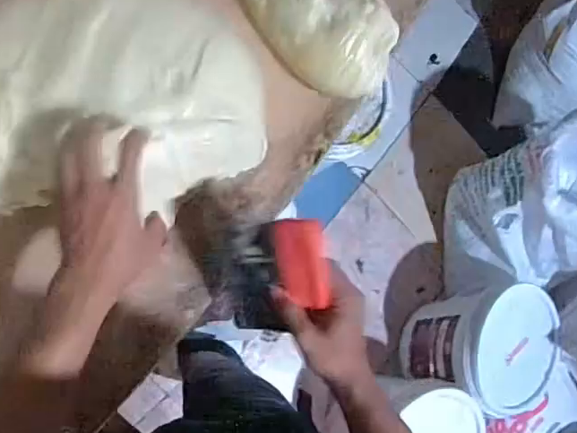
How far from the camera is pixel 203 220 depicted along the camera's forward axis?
63.5cm

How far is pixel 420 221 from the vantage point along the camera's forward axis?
159.7 cm

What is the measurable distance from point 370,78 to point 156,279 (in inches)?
13.86

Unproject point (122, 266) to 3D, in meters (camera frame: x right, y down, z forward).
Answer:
(-0.136, 0.041, 0.437)

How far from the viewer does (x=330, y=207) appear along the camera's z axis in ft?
5.05

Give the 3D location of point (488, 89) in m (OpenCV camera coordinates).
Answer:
(0.694, -0.401, 1.721)

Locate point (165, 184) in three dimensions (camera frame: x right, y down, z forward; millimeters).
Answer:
(-135, -36, 595)

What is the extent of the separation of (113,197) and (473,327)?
1009 mm

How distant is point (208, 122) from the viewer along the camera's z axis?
0.59 m

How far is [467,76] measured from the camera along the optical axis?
173.4cm

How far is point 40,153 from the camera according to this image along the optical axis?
533 millimetres

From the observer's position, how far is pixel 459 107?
5.616 feet

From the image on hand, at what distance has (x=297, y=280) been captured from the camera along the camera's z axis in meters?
0.53

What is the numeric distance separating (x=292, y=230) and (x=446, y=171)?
1.23 m

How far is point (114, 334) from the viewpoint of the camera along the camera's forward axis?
575 mm
